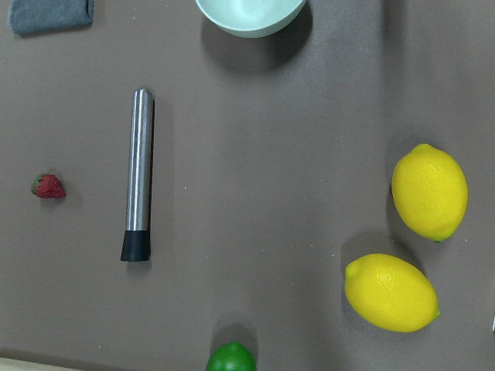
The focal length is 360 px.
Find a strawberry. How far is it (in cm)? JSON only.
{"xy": [47, 187], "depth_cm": 43.7}
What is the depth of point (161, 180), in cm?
43.4
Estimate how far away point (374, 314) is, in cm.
32.5
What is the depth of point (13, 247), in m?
0.467
